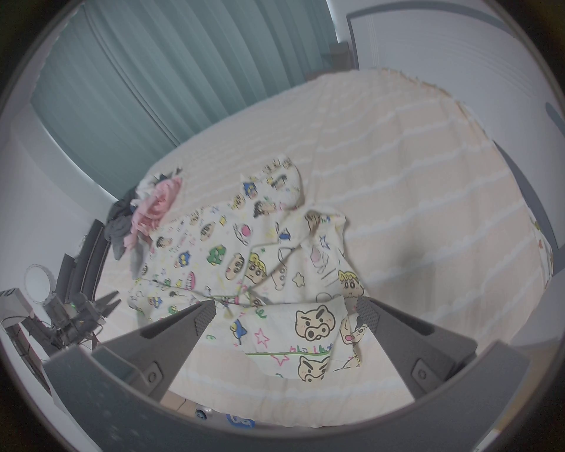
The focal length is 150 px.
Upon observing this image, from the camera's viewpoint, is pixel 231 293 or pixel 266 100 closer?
pixel 231 293

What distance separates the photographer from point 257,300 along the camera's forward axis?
0.235m

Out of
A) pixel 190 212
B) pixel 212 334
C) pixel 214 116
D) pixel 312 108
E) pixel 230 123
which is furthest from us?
pixel 214 116

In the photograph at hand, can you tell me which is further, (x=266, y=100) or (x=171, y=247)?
(x=266, y=100)

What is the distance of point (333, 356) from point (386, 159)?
13.52 inches

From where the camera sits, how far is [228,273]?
282 millimetres

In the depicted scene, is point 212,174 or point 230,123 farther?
point 230,123

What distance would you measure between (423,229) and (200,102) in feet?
5.458

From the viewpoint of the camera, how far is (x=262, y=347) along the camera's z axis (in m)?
0.172

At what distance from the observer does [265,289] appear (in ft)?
0.819

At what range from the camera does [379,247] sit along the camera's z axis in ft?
0.701

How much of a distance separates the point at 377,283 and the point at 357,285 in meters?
0.047

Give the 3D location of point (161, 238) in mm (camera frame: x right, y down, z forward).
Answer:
(-388, 38, 407)

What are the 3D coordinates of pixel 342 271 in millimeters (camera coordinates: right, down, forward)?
(84, 64, 203)

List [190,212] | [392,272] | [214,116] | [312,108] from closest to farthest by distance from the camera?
[392,272] < [190,212] < [312,108] < [214,116]

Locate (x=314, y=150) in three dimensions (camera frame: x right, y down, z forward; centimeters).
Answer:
(8.4, -20.0, 37.2)

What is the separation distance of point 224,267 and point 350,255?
0.771 ft

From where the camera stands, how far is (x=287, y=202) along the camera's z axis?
266mm

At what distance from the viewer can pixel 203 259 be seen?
12.35 inches

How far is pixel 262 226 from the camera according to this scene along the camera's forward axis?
0.298 m

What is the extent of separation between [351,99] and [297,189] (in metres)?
0.381

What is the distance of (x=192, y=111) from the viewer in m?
1.055
